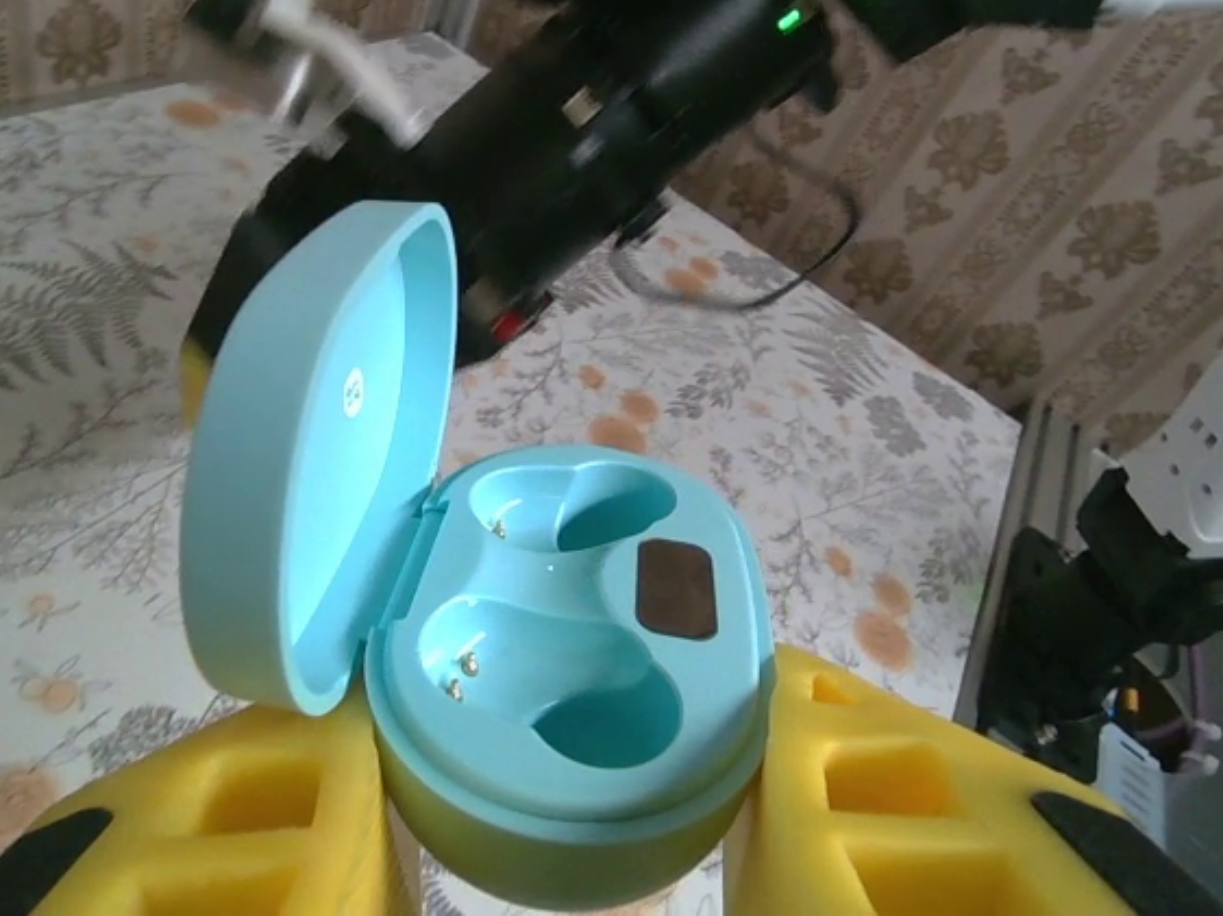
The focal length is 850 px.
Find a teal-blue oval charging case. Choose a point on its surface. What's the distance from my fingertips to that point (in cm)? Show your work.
Where the fingertips would meet: at (567, 705), depth ≈ 9.4 cm
Teal-blue oval charging case: at (547, 612), depth ≈ 8.5 cm
Forward = object depth - fingertip depth = 8.5 - 9.4 = -0.9 cm
Right of the fingertips ≈ -0.2 cm
Down from the fingertips ≈ -1.3 cm
Distance = √(forward² + right² + down²) = √((-0.9)² + (-0.2)² + (-1.3)²) = 1.6 cm
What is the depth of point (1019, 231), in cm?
74.2
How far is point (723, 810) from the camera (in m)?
0.072
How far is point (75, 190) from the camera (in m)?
0.536
